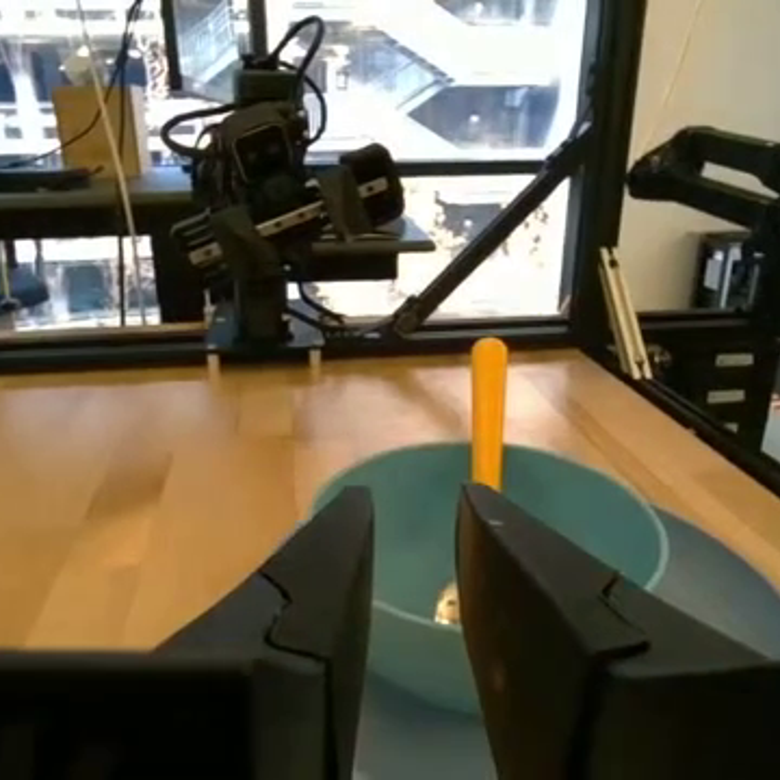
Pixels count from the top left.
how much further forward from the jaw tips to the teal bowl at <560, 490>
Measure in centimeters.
Around 22.3 centimeters

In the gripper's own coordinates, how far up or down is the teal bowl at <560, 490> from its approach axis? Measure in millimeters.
Down: 111 millimeters

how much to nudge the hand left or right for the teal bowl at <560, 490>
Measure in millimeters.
Right: 94 millimeters

